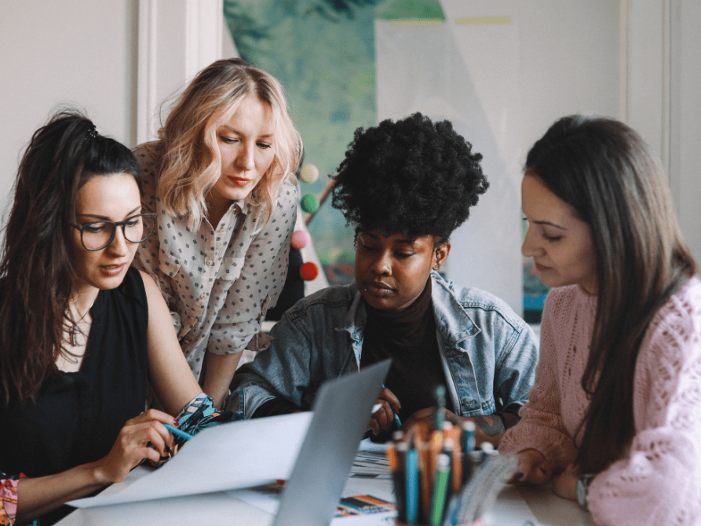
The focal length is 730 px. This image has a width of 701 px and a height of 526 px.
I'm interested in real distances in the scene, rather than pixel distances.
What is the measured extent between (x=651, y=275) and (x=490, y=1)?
11.3 feet

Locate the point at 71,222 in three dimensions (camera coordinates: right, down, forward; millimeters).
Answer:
(-451, -65, 1183)

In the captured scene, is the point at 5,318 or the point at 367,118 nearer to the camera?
the point at 5,318

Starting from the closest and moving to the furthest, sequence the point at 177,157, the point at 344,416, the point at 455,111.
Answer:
the point at 344,416, the point at 177,157, the point at 455,111

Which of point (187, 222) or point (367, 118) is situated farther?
point (367, 118)

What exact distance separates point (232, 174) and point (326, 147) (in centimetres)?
257

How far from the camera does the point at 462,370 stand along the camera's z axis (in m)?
1.53

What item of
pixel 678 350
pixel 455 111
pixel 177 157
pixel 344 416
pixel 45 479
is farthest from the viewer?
pixel 455 111

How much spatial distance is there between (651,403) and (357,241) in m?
0.82

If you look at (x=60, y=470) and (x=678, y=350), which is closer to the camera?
(x=678, y=350)

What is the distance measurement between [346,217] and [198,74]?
18.9 inches

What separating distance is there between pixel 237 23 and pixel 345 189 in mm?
2873

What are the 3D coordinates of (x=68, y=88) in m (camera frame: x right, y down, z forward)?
(-0.90, -0.56, 2.34)

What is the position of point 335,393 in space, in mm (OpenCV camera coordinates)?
(-11, 99, 549)

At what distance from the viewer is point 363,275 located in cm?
149

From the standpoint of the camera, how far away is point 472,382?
152 cm

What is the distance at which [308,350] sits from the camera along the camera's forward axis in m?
1.59

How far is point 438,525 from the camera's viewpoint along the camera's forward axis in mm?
579

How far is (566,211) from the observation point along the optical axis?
98 centimetres

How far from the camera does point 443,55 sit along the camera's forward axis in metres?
4.08

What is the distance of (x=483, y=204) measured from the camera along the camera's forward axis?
13.2ft

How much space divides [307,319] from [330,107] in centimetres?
271

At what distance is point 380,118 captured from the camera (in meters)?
4.03
